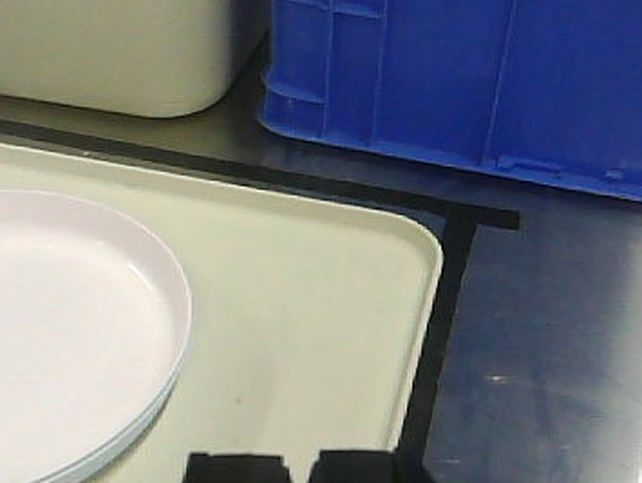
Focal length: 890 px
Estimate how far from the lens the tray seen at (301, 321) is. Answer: 39.9 cm.
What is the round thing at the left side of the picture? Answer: A shallow white plate or dish
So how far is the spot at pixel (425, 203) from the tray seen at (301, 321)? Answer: 11.9 cm.
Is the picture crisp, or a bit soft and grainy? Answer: A bit soft and grainy
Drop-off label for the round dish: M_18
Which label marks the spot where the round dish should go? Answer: The round dish should go to the spot labelled M_18.
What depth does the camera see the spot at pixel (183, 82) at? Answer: 52.7 cm.
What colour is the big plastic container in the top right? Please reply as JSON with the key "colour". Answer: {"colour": "blue"}
